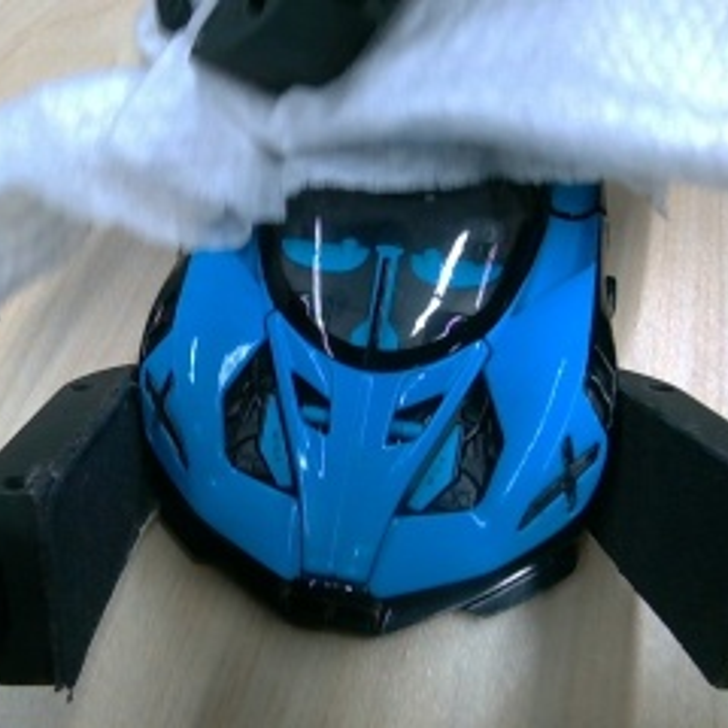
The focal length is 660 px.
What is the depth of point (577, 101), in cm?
8.0
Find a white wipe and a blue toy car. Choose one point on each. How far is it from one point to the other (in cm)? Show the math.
White wipe: pixel (635, 92), depth: about 8.0 cm
Blue toy car: pixel (377, 371), depth: about 8.3 cm
Offset across the image: about 4.6 cm
Depth offset = 8.3 - 8.0 = 0.3 cm
Distance = sqrt(offset across the image^2 + depth offset^2) = sqrt(4.6^2 + 0.3^2) = 4.6 cm
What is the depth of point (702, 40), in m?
0.080
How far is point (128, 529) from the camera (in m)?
0.083
